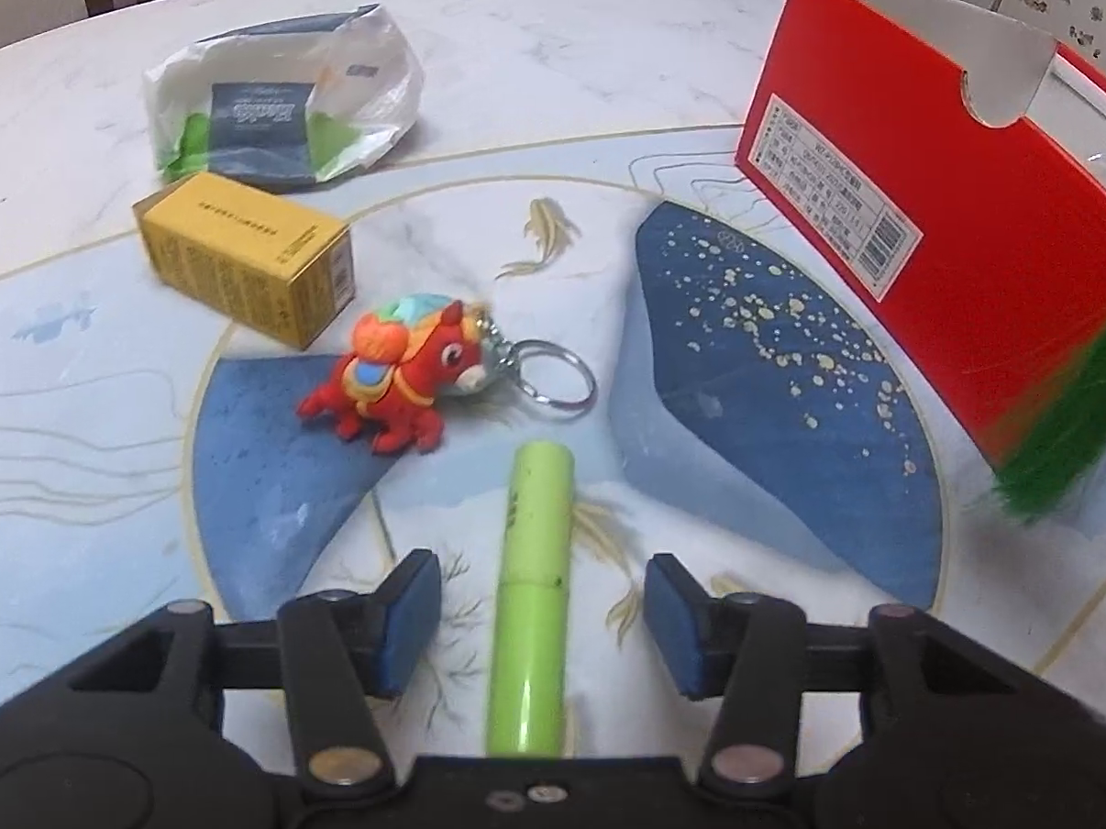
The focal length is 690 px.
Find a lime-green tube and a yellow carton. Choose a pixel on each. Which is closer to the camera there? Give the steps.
Lime-green tube: at (532, 592), depth: about 15.5 cm
Yellow carton: at (248, 255), depth: about 18.6 cm
Comparison: 15.5 < 18.6
Closer: lime-green tube
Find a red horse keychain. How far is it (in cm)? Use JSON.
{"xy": [404, 376], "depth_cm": 17.8}
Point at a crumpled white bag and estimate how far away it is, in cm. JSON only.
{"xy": [290, 96], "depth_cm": 23.3}
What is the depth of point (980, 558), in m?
0.195
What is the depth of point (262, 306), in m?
0.197
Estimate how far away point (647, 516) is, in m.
0.190
